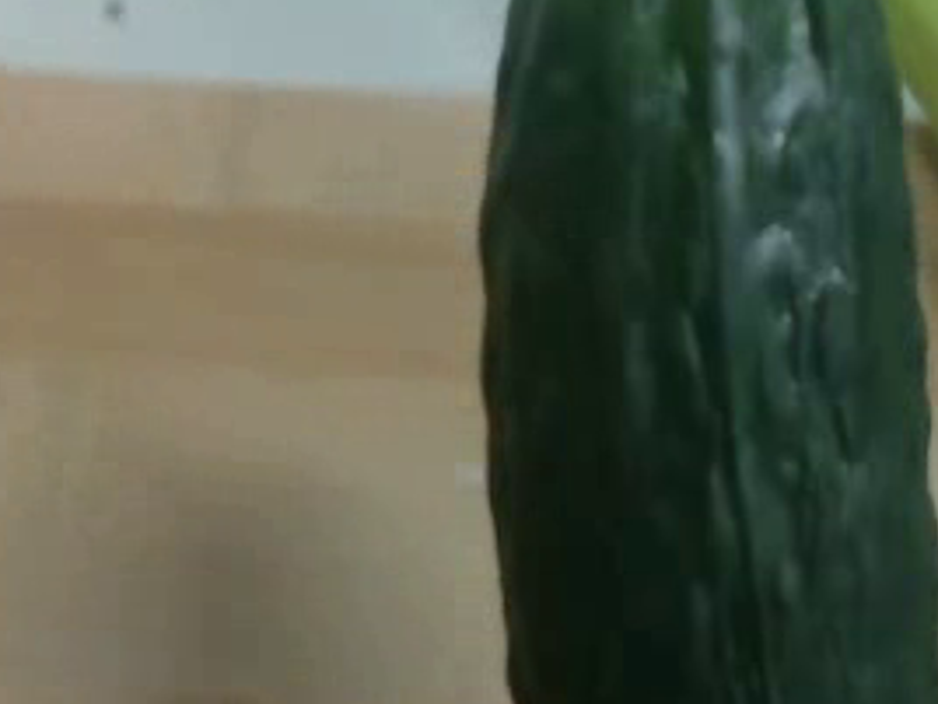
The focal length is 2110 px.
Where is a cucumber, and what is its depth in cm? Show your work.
Location: (705, 330)
Endpoints: (497, 547), (933, 513)
Span in the image = sqrt((933 - 497)^2 + (547 - 513)^2) = 437 px
Actual span ≈ 3.1 cm
Distance = focal length * actual span / span in the image = 2110 * 3.1 / 437 = 15.0 cm
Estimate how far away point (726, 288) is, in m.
0.139
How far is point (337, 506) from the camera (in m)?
0.283
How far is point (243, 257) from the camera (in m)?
0.294
